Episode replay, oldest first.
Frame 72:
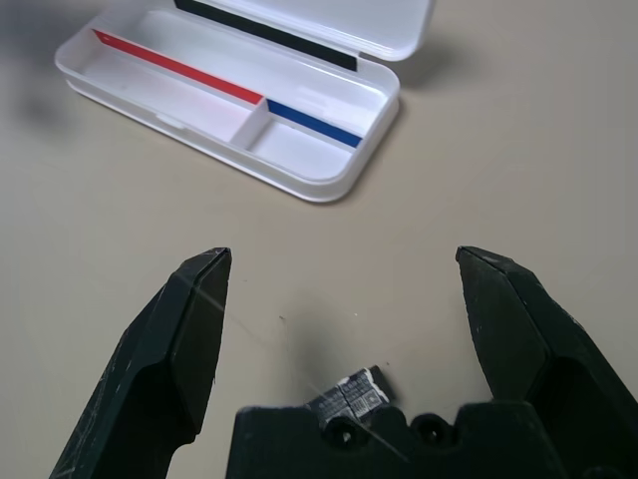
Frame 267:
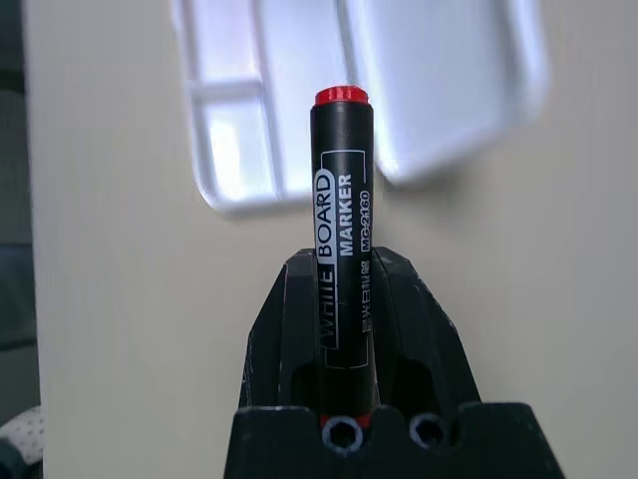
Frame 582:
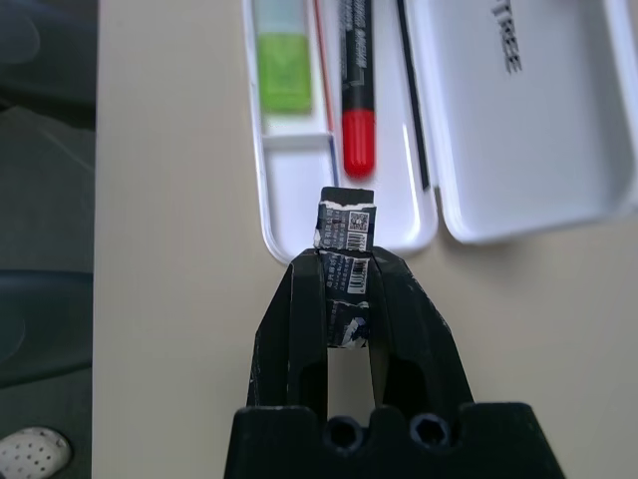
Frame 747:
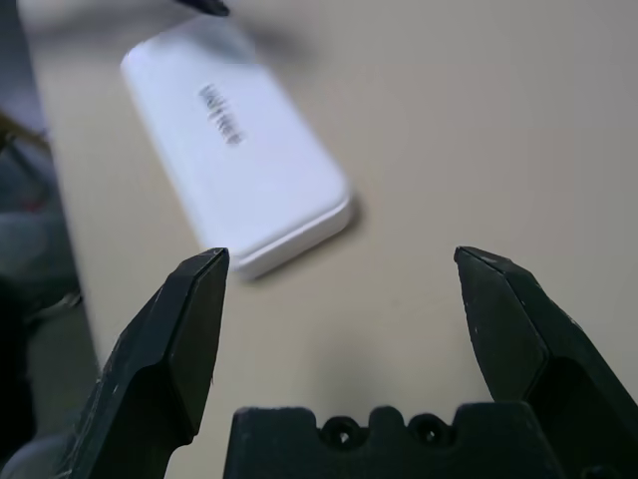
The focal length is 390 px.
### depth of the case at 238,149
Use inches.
Roughly 9.2 inches from the viewpoint.

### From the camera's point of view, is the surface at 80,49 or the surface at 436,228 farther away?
The surface at 80,49 is the farther one.

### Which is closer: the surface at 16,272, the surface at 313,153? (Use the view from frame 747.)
Looks like the surface at 313,153.

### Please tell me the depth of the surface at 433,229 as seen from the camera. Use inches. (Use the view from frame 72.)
7.3 inches, roughly.

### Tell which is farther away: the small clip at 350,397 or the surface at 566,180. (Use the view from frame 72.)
The surface at 566,180 is more distant.

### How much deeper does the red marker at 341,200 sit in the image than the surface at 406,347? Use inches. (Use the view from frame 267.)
It's 1.2 inches deeper.

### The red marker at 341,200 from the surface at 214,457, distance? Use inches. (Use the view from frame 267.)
They're about 6.1 inches apart.

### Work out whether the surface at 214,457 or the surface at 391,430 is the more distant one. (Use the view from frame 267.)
Probably the surface at 214,457.

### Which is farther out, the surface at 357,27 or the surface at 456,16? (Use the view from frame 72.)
The surface at 456,16, it's more distant.

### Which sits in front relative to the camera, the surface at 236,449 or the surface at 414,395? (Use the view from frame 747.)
Closer: the surface at 236,449

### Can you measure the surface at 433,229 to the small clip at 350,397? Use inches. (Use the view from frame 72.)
approx 3.4 inches

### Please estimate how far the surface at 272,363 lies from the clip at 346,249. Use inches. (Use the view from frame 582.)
roughly 1.7 inches

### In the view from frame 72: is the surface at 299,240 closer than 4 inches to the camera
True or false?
false

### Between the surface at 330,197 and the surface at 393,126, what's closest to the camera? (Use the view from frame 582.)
The surface at 330,197, it seems.

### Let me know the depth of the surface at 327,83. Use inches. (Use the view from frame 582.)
8.2 inches.

